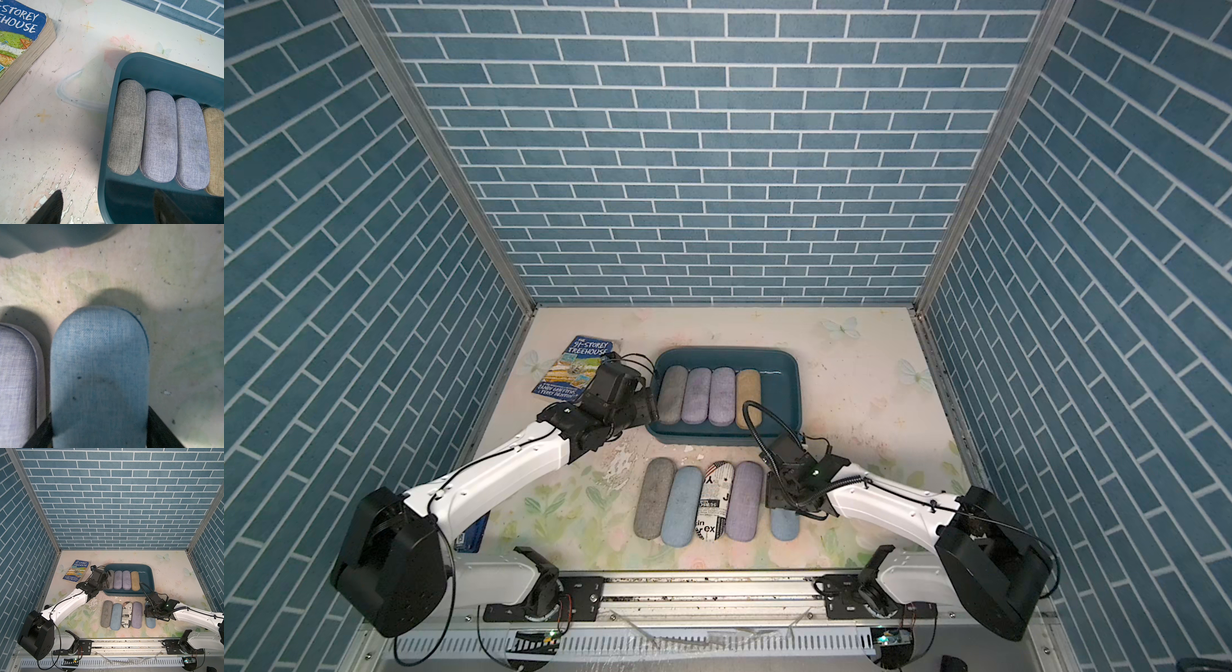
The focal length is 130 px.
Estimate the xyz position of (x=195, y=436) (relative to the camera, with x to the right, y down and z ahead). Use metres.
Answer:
(0.061, 0.070, 0.100)

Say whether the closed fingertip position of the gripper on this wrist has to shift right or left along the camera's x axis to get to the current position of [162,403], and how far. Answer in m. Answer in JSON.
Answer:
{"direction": "right", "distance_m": 0.048}

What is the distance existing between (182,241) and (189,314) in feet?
0.134

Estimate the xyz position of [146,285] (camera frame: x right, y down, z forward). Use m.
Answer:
(0.022, -0.031, 0.087)

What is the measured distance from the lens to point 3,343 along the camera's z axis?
0.073m

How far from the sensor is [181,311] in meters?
0.089

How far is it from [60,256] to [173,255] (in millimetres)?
75

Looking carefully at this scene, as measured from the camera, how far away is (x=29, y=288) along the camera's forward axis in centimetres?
9.3

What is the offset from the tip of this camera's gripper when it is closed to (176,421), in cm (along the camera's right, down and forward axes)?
(5.8, 0.7, 0.6)

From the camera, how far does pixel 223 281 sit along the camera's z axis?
0.279 feet

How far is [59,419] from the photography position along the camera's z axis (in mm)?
66

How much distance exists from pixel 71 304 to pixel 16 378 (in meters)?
0.060

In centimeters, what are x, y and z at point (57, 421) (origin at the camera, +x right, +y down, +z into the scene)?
(-3.1, 4.5, 6.7)

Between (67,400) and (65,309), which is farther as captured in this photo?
(65,309)

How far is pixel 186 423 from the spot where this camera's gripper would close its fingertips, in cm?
6.6

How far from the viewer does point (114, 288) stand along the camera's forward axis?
0.291ft

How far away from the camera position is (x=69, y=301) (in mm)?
93

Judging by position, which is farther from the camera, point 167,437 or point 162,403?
point 162,403

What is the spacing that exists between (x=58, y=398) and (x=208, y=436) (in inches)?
4.38

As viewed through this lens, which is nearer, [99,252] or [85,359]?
[85,359]

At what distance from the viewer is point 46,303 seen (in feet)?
0.308

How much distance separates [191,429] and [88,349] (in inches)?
3.85

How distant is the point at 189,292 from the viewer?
8.7 cm

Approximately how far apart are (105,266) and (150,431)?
0.104 meters
